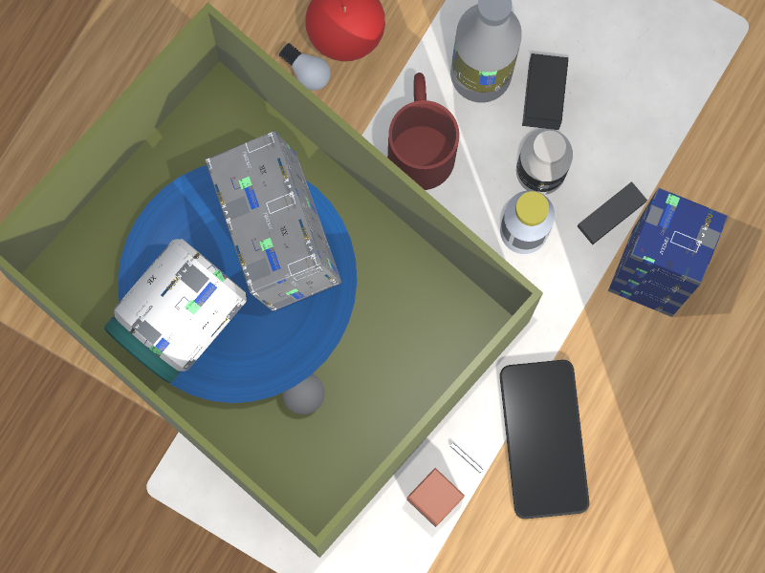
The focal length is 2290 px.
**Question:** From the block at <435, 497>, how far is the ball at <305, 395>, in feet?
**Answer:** approximately 0.5 feet

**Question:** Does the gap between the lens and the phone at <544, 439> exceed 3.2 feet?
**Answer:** yes

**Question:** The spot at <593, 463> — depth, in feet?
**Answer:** approximately 7.1 feet

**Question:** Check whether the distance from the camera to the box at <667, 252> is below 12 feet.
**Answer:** yes

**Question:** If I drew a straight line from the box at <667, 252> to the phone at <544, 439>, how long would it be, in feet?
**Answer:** approximately 0.8 feet

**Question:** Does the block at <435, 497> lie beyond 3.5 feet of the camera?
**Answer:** yes

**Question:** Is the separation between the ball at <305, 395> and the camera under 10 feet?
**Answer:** yes

